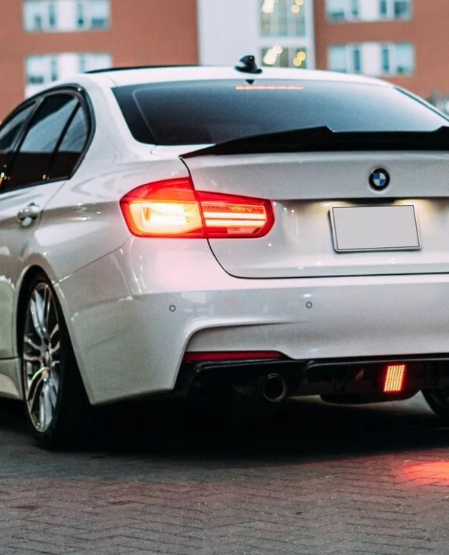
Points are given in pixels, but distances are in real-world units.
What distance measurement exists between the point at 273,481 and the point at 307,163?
1156 mm

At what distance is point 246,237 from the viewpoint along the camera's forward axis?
6555 millimetres

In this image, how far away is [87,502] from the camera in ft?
20.4

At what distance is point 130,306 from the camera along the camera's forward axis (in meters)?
6.57

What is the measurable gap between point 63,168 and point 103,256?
824 mm

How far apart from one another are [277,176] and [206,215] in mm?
301

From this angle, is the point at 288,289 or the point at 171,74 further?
the point at 171,74

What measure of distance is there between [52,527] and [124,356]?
1007 mm

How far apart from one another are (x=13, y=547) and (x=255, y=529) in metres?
0.75

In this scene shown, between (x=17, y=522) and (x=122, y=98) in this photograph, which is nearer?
(x=17, y=522)

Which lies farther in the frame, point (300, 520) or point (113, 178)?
point (113, 178)

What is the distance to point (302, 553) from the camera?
5282mm

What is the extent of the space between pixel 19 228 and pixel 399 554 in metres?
2.92

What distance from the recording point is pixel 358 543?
5400 millimetres

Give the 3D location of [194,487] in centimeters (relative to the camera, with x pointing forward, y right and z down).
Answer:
(644, -10, 74)

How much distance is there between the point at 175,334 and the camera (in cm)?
648

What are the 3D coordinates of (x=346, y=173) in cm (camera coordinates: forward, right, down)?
(666, 45, -38)

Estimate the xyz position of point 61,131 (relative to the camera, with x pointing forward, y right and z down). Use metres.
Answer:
(7.69, -0.69, -0.62)

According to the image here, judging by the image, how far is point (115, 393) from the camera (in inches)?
266

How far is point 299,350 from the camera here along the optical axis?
21.5 feet

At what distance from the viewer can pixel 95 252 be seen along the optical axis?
6771 mm
